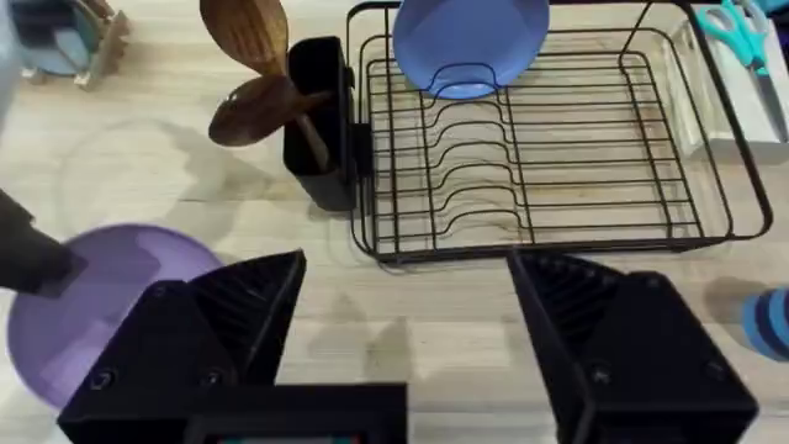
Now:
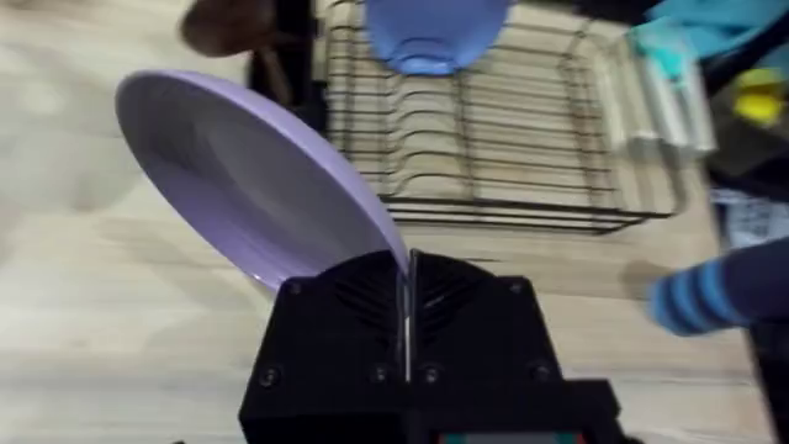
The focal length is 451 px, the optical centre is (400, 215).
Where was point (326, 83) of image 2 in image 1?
[368, 123]
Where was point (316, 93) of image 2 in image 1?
[357, 140]
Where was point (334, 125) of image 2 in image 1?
[378, 165]
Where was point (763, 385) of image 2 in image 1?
out of view
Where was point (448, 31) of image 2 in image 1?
[487, 52]
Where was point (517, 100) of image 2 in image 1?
[570, 112]
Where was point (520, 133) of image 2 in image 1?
[576, 148]
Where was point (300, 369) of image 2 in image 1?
on the gripper
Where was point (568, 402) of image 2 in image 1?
on the gripper
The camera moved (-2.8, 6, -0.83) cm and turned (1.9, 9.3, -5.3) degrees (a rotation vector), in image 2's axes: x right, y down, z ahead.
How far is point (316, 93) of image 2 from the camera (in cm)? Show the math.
In image 1: (357, 140)
Lens distortion: small
Without the rotation = (357, 140) rotated by (-1.9, -9.3, 5.3) degrees = (289, 146)
Disparity in y = 146 - 93 = 53 px
Pixels from centre = 146 - 215 = -69 px
Depth = (focal length * move down - pixels from centre * move ahead) / disparity = (451 * 6 - (-69) * (-0.83)) / 53 = (2706 - 57.27) / 53 = 2648.73 / 53 = 50.0 cm
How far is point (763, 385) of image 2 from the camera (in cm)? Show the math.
In image 1: out of view, so can't triangulate
Depth ~ 56.7 cm
